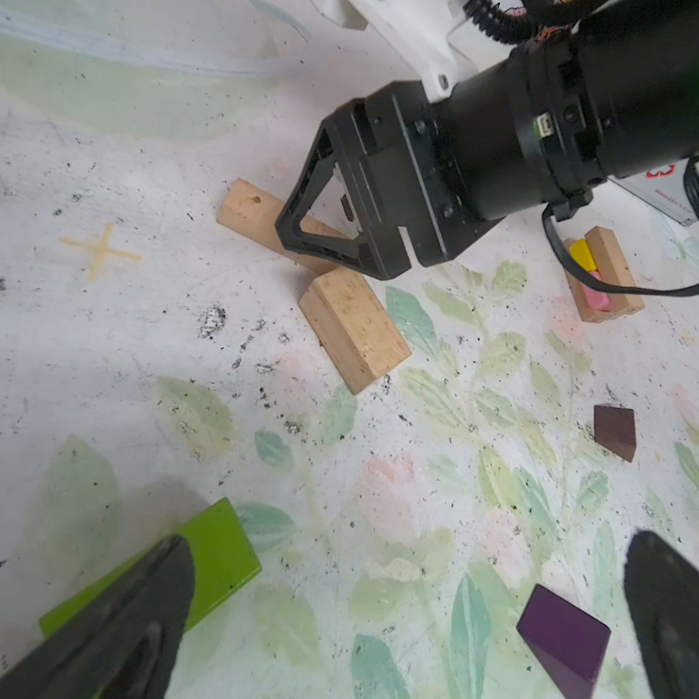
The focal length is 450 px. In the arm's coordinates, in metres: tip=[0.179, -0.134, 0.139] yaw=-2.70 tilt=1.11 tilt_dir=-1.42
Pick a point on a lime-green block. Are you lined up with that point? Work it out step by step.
Lime-green block: at (227, 566)
Going straight down, the gripper lands at: (251, 591)
Error right in the image ≈ -0.017 m
Error up in the image ≈ 0.006 m
Image right, in the arm's axes = (cos(yaw), sin(yaw)) = (cos(-2.70), sin(-2.70)) = (-0.904, -0.427)
Image up, in the arm's axes = (-sin(yaw), cos(yaw)) = (0.427, -0.904)
Move = error right × image right + error up × image up = -0.017 × (-0.904, -0.427) + 0.006 × (0.427, -0.904) = (0.018, 0.002) m
Target = tip + move = (0.179, -0.134) + (0.018, 0.002) = (0.197, -0.132) m
Length of the move = √(0.018² + 0.002²) = 0.018 m
Lined up (within 0.02 m)? 0.018 < 0.02, so yes
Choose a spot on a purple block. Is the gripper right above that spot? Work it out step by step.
Purple block: at (567, 638)
Going straight down, the gripper lands at: (251, 591)
Error right in the image ≈ 0.162 m
Error up in the image ≈ -0.019 m
Image right, in the arm's axes = (cos(yaw), sin(yaw)) = (cos(-2.70), sin(-2.70)) = (-0.904, -0.427)
Image up, in the arm's axes = (-sin(yaw), cos(yaw)) = (0.427, -0.904)
Move = error right × image right + error up × image up = 0.162 × (-0.904, -0.427) + (-0.019) × (0.427, -0.904) = (-0.155, -0.052) m
Target = tip + move = (0.179, -0.134) + (-0.155, -0.052) = (0.024, -0.186) m
Length of the move = √((-0.155)² + (-0.052)²) = 0.163 m
Lined up (within 0.02 m)? 0.163 ≥ 0.02, so no
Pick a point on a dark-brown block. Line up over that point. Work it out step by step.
Dark-brown block: at (615, 419)
Going straight down, the gripper lands at: (251, 591)
Error right in the image ≈ 0.253 m
Error up in the image ≈ 0.107 m
Image right, in the arm's axes = (cos(yaw), sin(yaw)) = (cos(-2.70), sin(-2.70)) = (-0.904, -0.427)
Image up, in the arm's axes = (-sin(yaw), cos(yaw)) = (0.427, -0.904)
Move = error right × image right + error up × image up = 0.253 × (-0.904, -0.427) + 0.107 × (0.427, -0.904) = (-0.183, -0.205) m
Target = tip + move = (0.179, -0.134) + (-0.183, -0.205) = (-0.004, -0.339) m
Length of the move = √((-0.183)² + (-0.205)²) = 0.275 m
Lined up to begin with (within 0.02 m)? 0.275 ≥ 0.02, so no
